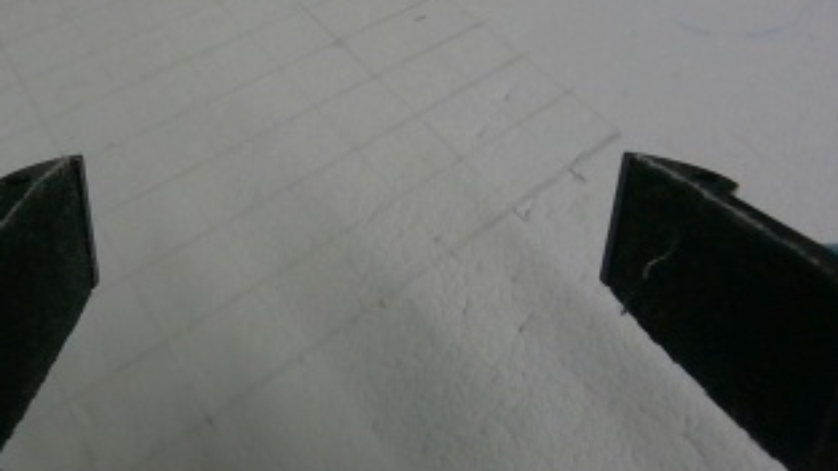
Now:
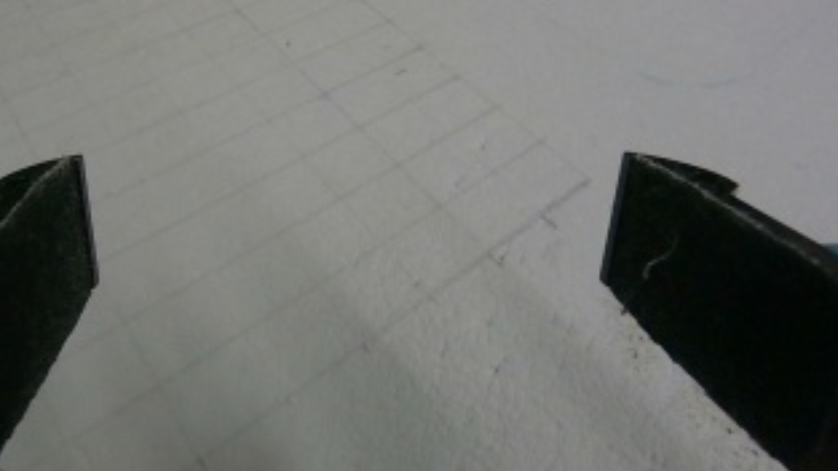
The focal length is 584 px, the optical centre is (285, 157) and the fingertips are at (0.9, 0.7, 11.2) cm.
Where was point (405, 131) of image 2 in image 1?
[424, 80]
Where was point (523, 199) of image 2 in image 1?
[549, 151]
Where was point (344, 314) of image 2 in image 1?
[360, 270]
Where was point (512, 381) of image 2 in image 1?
[538, 340]
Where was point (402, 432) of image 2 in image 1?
[422, 391]
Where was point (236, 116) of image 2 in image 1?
[245, 64]
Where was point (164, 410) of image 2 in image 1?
[171, 367]
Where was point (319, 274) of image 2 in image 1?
[334, 228]
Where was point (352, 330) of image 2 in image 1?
[368, 286]
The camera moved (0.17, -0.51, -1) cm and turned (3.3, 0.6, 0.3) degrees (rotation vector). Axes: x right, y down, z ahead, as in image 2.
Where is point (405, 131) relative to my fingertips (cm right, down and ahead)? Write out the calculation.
Same point in image 1: (424, 80)
Lens distortion: small
Corrected for the turn = (424, 80) rotated by (-3.3, -0.6, -0.3) degrees = (416, 113)
Shift in y = 113 - 131 = -18 px
Pixels from centre = 113 - 157 = -44 px
Depth = (focal length * move down - pixels from centre * move ahead) / shift = (584 * (-0.51) - (-44) * (-1)) / (-18) = (-297.84 - 44) / (-18) = -341.84 / (-18) = 19.0 cm
Right of the camera = (x - centre x) * depth / focal length = (405 - 285) * 19.0 / 584 = 3.9 cm
Down from the camera = (y - centre y) * depth / focal length = (131 - 157) * 19.0 / 584 = -0.8 cm
From the fingertips = (right, down, depth) - fingertips = (3.9, -0.8, 19.0) - (0.9, 0.7, 11.2) = (3.0, -1.5, 7.8) cm
Would the fingertips close on that exact spot? no
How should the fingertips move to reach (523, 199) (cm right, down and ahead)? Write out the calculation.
Same point in image 1: (549, 151)
Lens distortion: small
Corrected for the turn = (549, 151) rotated by (-3.3, -0.6, -0.3) degrees = (542, 183)
Shift in x = 542 - 523 = 19 px
Pixels from centre = 542 - 285 = 257 px
Depth = (focal length * move right - pixels from centre * move ahead) / shift = (584 * 0.17 - 257 * (-1)) / 19 = (99.28 - (-257)) / 19 = 356.28 / 19 = 18.8 cm
Right of the camera = (x - centre x) * depth / focal length = (523 - 285) * 18.8 / 584 = 7.7 cm
Down from the camera = (y - centre y) * depth / focal length = (199 - 157) * 18.8 / 584 = 1.4 cm
From the fingertips = (right, down, depth) - fingertips = (7.7, 1.4, 18.8) - (0.9, 0.7, 11.2) = (6.8, 0.7, 7.6) cm
Would the fingertips close on that exact spot? no
